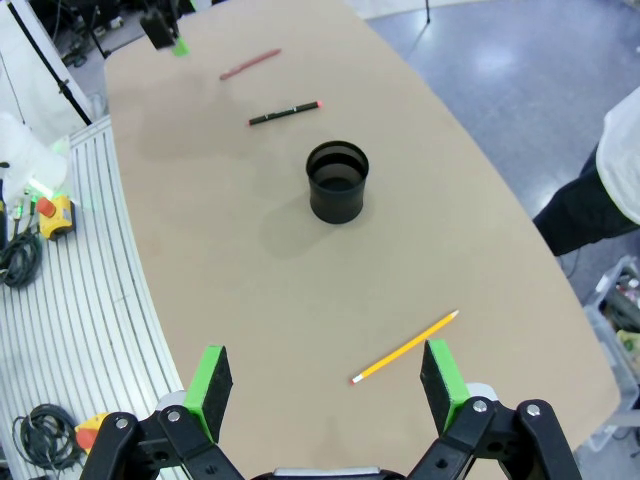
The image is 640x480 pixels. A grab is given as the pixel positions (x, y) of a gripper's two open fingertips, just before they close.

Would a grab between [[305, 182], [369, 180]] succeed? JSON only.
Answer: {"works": true}

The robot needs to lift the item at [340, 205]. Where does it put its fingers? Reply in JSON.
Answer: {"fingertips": [[306, 189], [367, 190]]}

